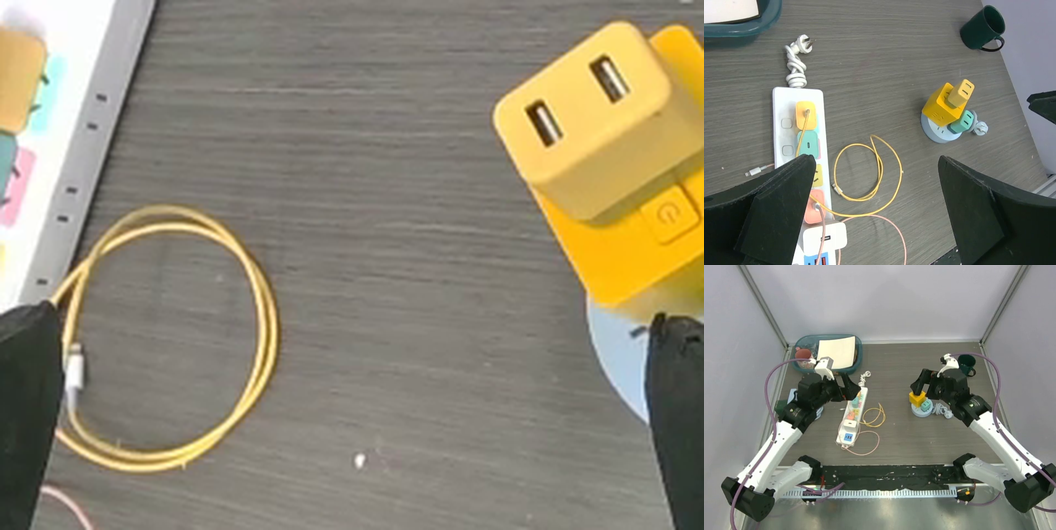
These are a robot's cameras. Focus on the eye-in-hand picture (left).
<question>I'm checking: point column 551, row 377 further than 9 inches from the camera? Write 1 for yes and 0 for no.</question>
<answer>1</answer>
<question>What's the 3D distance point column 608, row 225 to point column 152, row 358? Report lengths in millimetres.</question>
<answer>The distance is about 235 millimetres.</answer>
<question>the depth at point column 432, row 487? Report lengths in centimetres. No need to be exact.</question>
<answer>38 centimetres.</answer>
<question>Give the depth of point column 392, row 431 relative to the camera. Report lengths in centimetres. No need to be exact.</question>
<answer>Estimated at 39 centimetres.</answer>
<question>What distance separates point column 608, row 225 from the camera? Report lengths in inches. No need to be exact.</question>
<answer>Its depth is about 10 inches.</answer>
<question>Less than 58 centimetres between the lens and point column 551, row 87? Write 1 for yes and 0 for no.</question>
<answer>1</answer>
